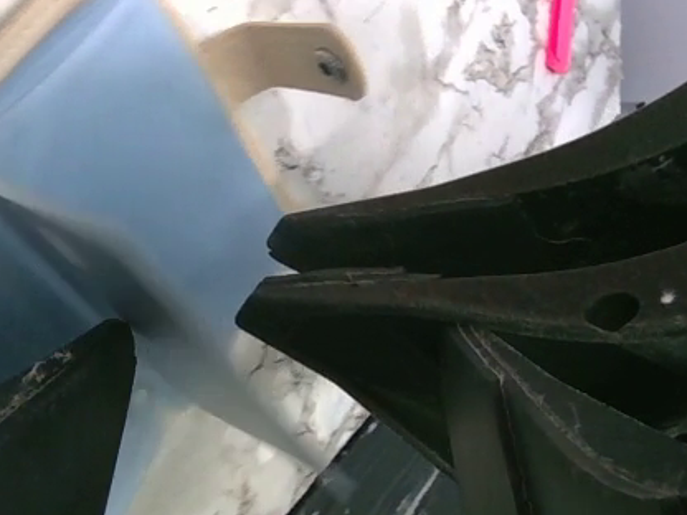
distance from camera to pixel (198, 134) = 18.8 cm
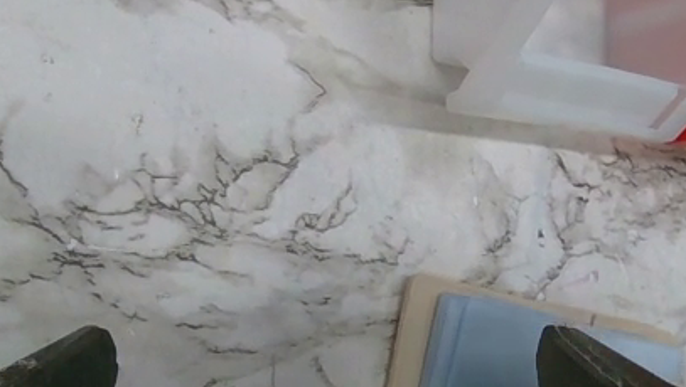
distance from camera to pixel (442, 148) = 29.2 cm
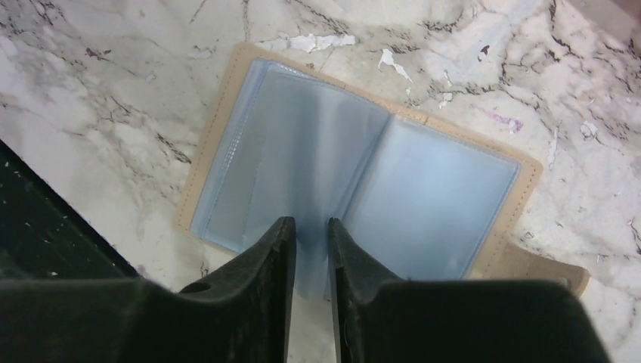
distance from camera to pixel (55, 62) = 17.7 cm
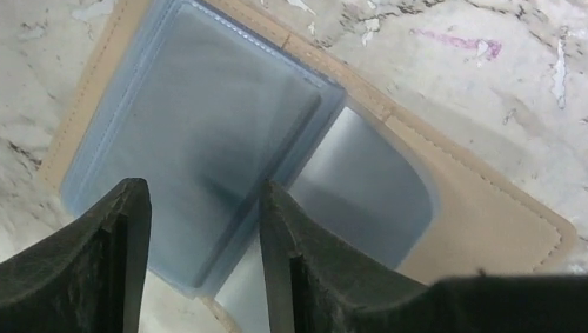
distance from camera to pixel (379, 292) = 7.4 cm
